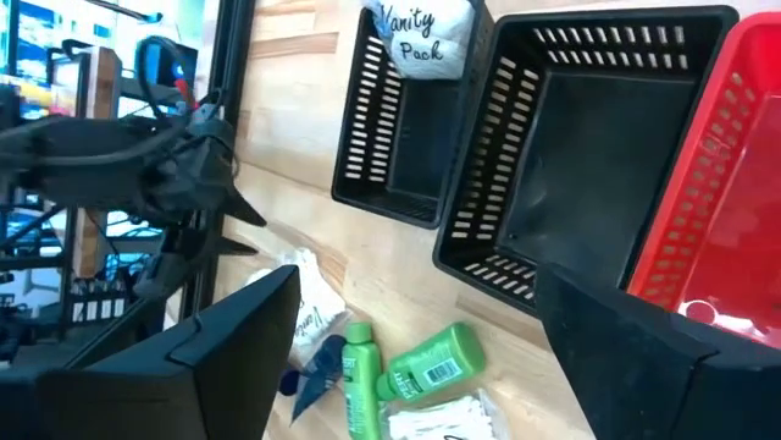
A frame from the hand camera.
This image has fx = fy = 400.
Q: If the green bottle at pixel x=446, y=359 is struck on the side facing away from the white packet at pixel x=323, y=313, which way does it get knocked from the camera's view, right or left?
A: left
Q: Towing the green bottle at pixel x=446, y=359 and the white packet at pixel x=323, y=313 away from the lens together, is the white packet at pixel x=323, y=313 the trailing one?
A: no
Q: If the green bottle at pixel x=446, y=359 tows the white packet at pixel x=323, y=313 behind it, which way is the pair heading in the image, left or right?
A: right
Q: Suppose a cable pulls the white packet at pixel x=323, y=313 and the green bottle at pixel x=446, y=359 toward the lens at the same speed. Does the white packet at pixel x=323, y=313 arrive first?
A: no
